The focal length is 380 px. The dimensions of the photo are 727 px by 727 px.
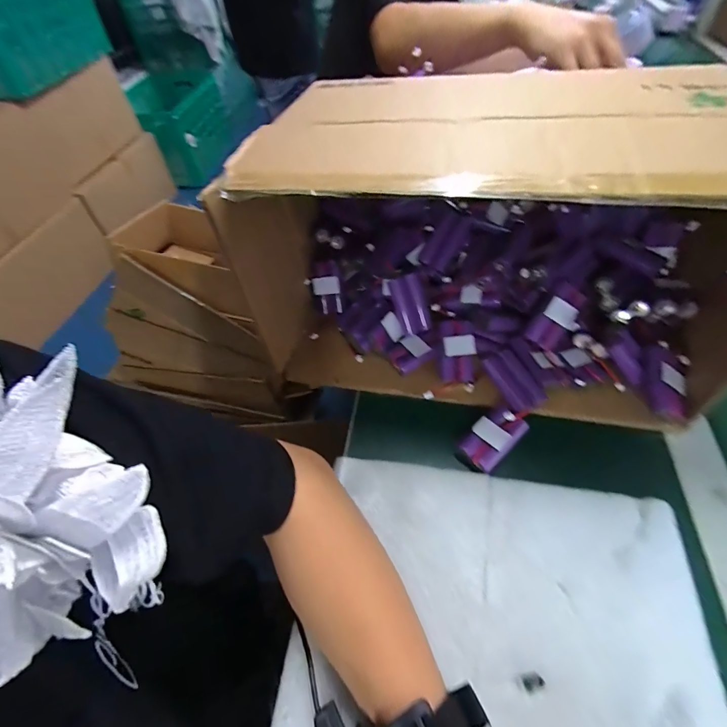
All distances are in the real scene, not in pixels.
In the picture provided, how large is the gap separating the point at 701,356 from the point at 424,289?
261 millimetres

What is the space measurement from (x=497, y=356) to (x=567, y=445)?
109 millimetres

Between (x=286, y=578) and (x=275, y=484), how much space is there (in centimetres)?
6.8

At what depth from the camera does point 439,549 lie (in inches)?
11.89

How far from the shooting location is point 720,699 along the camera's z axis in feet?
0.797

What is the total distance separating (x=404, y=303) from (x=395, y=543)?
0.242 meters

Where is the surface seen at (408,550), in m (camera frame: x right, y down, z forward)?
(0.037, 0.151, 0.306)

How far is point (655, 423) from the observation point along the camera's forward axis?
35.6cm

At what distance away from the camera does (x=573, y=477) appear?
352mm

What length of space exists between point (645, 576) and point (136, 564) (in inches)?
13.21

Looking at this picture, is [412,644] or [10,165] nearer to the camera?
[412,644]

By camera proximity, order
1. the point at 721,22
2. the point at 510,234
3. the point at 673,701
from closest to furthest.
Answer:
1. the point at 673,701
2. the point at 510,234
3. the point at 721,22

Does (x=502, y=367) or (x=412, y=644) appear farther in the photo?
(x=502, y=367)

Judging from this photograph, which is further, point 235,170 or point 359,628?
point 235,170

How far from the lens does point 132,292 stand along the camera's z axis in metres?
0.755

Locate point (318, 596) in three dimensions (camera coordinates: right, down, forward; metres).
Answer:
(-0.031, 0.158, 0.256)

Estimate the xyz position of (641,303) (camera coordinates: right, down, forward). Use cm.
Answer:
(27.2, -5.9, 37.0)

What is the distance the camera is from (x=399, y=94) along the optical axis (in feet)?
1.266

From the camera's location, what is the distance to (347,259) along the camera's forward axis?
452 mm

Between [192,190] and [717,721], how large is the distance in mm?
2399

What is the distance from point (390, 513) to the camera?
32.3 centimetres

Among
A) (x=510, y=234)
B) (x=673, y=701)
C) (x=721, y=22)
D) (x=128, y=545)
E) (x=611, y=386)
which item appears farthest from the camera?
(x=721, y=22)

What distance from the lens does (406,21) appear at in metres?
0.539
